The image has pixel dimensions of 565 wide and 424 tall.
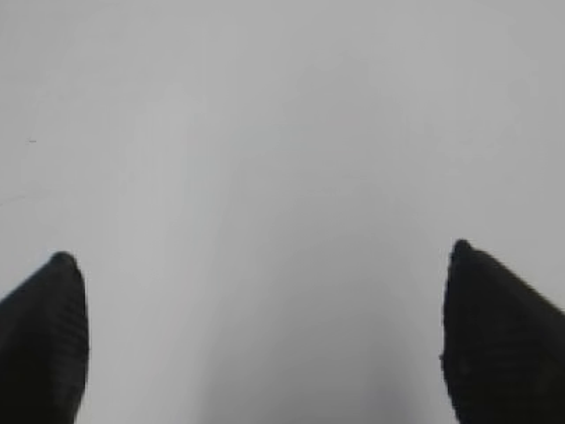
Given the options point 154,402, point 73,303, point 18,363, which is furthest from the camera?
point 154,402

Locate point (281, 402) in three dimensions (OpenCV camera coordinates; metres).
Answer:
(-0.001, 0.088, 0.329)

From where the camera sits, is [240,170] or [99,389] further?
[240,170]

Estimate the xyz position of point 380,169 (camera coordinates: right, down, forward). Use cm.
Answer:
(5.6, -2.4, 39.1)

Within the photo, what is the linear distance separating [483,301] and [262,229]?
0.884 ft

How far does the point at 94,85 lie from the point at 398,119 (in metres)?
0.185

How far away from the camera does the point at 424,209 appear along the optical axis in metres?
0.381

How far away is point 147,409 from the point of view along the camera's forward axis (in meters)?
0.324

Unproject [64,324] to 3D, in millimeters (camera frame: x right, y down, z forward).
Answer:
(-34, 17, 108)

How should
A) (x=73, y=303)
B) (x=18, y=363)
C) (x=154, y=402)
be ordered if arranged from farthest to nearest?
(x=154, y=402), (x=73, y=303), (x=18, y=363)

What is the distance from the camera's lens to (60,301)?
4.13 inches

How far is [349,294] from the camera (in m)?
0.355

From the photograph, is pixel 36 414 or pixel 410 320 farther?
pixel 410 320

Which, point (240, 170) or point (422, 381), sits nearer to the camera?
point (422, 381)

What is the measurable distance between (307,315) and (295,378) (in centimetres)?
3.1

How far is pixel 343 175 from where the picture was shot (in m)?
0.389

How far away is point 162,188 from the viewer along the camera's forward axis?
14.91 inches

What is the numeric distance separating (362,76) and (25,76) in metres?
0.206

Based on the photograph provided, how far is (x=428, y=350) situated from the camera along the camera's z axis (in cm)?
34.4

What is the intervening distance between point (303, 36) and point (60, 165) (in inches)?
6.77

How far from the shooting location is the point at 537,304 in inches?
3.94

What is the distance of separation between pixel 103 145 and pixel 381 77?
0.571 feet

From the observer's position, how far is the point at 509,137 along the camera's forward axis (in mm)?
406
